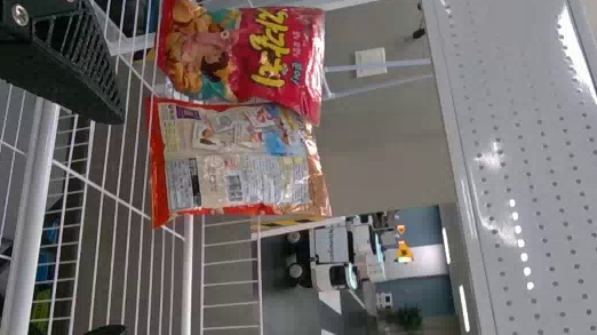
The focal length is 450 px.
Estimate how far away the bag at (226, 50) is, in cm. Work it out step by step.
True size ≈ 21.6 cm
Opposite edges: (158, 39), (321, 67)
Size in the image = sqrt((321 - 158)^2 + (67 - 39)^2) = 165 px
Distance = focal length * true size / size in the image = 450 * 21.6 / 165 = 58.9 cm
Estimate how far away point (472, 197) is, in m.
0.522
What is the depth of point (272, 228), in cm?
260.0
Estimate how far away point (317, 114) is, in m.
0.600
